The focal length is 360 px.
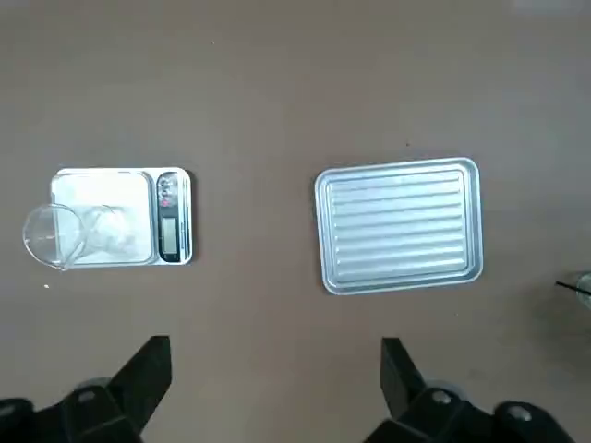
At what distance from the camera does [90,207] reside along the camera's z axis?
538 mm

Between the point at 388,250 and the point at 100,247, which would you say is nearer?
the point at 100,247

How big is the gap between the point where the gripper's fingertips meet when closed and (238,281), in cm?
42.8

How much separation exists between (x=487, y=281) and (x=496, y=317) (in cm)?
6.2

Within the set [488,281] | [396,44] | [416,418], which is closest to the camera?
[416,418]

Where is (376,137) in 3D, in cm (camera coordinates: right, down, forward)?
(12.4, -14.0, 55.9)

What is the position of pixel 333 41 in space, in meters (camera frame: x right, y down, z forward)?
(0.056, -0.283, 0.545)

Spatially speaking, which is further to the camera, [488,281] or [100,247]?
[488,281]

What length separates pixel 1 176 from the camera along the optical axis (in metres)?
0.551

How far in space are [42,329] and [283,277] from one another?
397 millimetres

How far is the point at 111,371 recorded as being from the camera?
578 mm

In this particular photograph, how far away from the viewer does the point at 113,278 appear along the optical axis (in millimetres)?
568

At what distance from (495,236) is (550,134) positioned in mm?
184

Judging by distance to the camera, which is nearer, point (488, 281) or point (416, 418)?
point (416, 418)

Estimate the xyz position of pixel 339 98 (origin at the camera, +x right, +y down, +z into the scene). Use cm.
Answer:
(6.5, -19.9, 55.3)

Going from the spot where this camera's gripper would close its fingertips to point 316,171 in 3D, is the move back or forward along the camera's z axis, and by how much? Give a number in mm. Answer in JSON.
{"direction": "forward", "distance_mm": 406}

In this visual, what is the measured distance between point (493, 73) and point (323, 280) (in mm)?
419

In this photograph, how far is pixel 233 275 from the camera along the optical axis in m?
0.572

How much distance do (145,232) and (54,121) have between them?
0.221 meters

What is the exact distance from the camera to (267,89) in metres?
0.549

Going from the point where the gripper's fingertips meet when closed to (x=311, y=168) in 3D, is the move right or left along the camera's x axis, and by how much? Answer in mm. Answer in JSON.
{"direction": "right", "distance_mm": 31}

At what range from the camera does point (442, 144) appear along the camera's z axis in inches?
22.14

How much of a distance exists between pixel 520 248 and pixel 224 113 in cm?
52.1

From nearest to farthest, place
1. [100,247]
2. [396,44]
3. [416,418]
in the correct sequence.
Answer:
1. [416,418]
2. [100,247]
3. [396,44]

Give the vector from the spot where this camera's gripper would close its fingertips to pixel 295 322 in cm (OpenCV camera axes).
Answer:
(0.5, 10.5, 42.5)

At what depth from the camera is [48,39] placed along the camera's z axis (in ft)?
1.758

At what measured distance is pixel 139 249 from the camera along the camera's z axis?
0.548m
